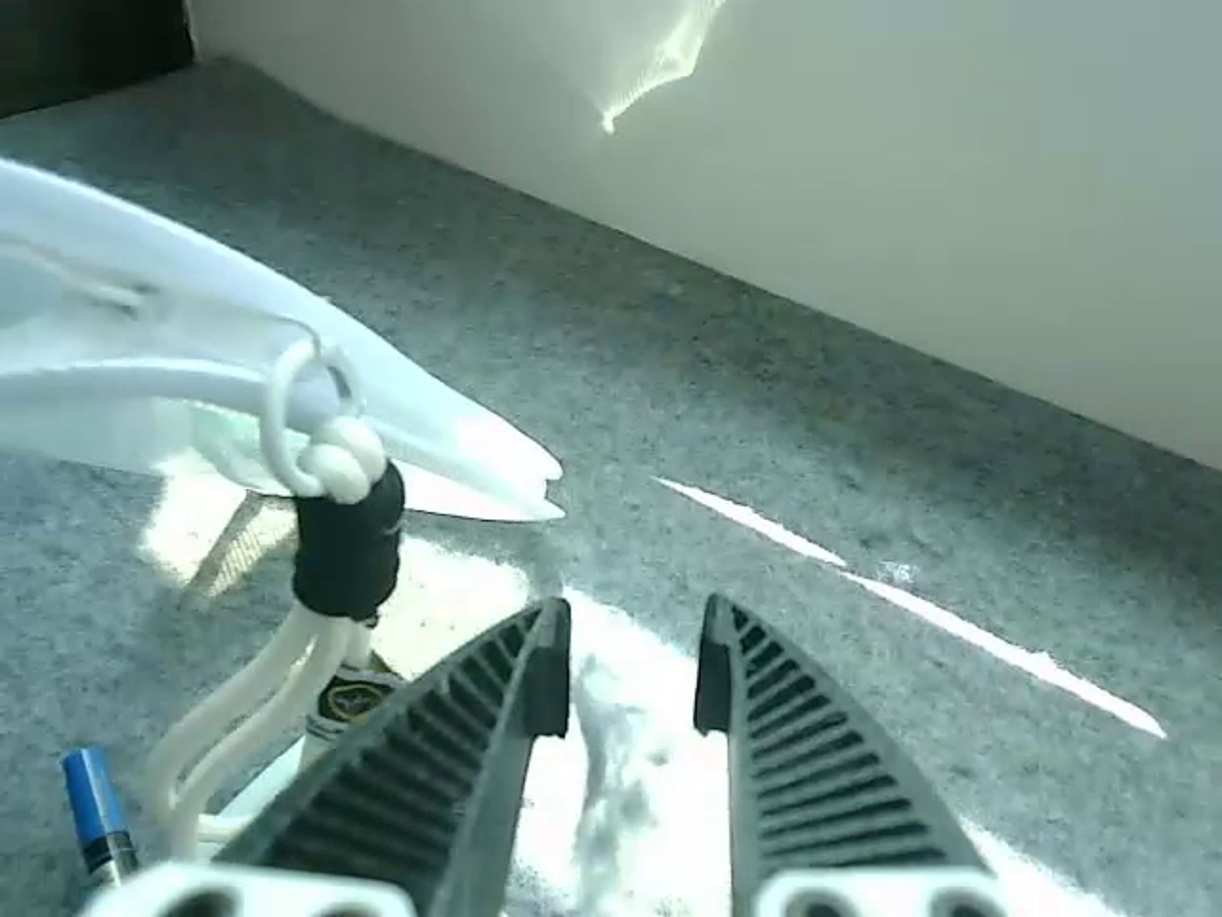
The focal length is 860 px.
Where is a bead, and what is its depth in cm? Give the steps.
Location: (346, 539)
Endpoints: (299, 539), (400, 542)
Span in pixels = √((400 - 299)² + (542 - 539)²) = 101 px
Real span ≈ 1.5 cm
Distance from the camera = focal length · real span / span in pixels = 860 · 1.5 / 101 = 12.8 cm
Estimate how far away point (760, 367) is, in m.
0.414
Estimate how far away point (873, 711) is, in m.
0.278
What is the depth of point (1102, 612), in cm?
31.7
